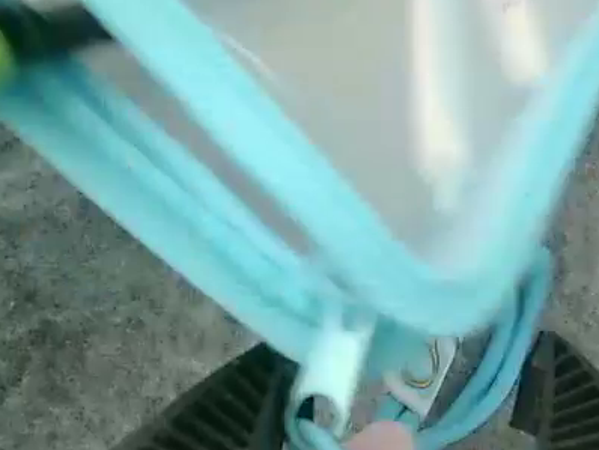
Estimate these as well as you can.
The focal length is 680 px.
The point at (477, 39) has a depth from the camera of 22 cm.
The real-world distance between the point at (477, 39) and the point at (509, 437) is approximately 13 cm.
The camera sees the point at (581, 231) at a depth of 21 cm.
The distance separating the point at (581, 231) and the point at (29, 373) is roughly 17 cm.
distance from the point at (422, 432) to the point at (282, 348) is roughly 8 cm
